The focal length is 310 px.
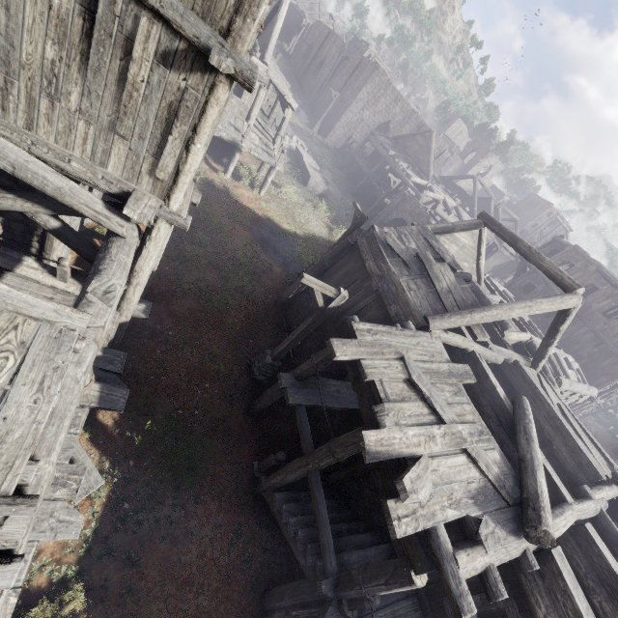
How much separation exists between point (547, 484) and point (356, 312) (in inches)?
263

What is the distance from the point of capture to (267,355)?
10508mm

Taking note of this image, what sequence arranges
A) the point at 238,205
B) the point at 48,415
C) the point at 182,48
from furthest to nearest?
the point at 238,205 > the point at 182,48 > the point at 48,415

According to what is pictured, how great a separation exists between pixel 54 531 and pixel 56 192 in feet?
17.4

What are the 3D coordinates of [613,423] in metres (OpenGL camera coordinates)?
(31.27, -11.75, -31.72)

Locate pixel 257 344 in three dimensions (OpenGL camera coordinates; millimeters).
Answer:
(-2026, -1382, -12117)

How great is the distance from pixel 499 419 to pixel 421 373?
3713 millimetres

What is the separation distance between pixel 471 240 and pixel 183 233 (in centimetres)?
1243

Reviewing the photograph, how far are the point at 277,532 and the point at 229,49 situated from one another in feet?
34.5

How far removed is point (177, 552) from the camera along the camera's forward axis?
6.85 metres

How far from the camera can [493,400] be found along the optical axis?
8.93m

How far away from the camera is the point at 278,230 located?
60.2ft

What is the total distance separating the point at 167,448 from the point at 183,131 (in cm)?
704

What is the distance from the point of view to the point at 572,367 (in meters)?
18.1

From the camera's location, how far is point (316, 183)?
2542 cm

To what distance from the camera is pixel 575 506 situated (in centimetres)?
718

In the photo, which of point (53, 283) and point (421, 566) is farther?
point (53, 283)

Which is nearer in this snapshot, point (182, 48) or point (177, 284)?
point (182, 48)

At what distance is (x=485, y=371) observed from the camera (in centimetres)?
933

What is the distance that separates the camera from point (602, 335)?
2061 centimetres

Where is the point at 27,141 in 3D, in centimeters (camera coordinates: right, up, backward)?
(-442, 263, -485)

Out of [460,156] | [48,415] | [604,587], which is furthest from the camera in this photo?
[460,156]

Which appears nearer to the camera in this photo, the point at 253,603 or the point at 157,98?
the point at 157,98
